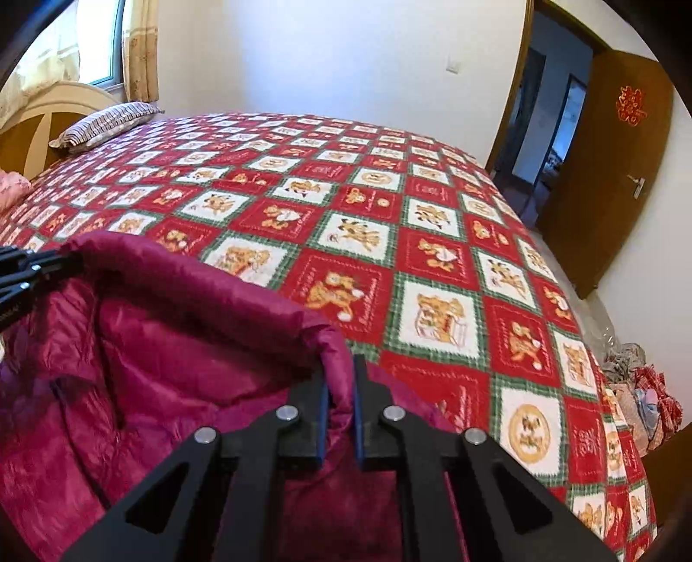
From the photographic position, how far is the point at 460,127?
1411 millimetres

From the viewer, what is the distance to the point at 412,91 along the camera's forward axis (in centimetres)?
129.8

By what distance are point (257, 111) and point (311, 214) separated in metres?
1.80

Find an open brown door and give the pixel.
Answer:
(614, 164)

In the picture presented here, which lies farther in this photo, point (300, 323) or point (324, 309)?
point (324, 309)

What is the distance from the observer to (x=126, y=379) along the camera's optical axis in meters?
0.13

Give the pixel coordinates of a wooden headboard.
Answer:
[39,130]

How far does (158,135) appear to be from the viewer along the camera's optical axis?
641 mm

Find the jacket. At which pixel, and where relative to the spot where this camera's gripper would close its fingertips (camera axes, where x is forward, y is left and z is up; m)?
(173, 346), offset (0.015, 0.108, 0.005)

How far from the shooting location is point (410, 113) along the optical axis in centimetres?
141.8

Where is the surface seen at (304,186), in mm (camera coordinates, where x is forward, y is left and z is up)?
(377, 53, 169)

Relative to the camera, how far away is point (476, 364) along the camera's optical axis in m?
0.20

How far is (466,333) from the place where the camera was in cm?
21.7

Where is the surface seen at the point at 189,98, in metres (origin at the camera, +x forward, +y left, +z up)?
(1.383, 1.176, 1.566)

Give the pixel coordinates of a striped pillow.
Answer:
(108, 126)

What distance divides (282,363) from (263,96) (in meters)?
2.00

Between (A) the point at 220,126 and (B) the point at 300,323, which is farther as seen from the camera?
(A) the point at 220,126

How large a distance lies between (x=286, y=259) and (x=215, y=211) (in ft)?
0.46

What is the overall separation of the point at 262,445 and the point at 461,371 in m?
0.17

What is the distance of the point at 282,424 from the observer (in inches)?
2.81

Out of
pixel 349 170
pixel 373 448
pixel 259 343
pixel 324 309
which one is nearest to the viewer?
pixel 373 448
